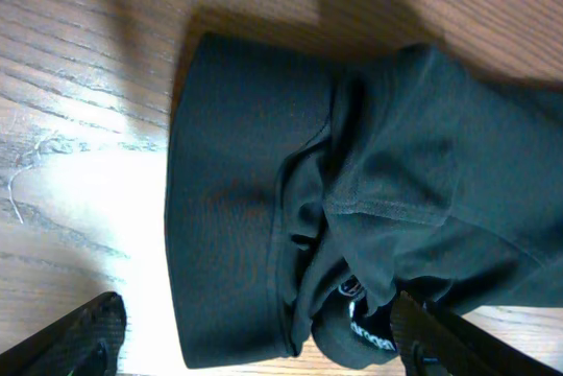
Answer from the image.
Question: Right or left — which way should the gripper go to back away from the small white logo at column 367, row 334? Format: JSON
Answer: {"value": "left"}

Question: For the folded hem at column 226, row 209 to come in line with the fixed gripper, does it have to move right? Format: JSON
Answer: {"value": true}

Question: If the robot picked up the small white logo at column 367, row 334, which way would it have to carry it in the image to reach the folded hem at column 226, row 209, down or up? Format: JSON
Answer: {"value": "up"}

